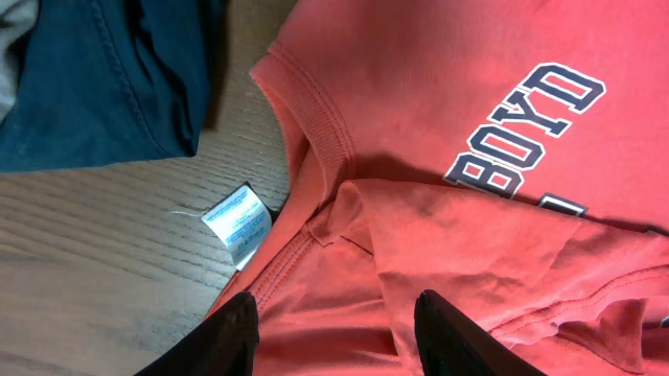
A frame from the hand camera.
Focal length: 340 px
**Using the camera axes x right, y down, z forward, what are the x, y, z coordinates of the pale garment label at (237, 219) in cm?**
(-5.6, 1.8, 19.2)

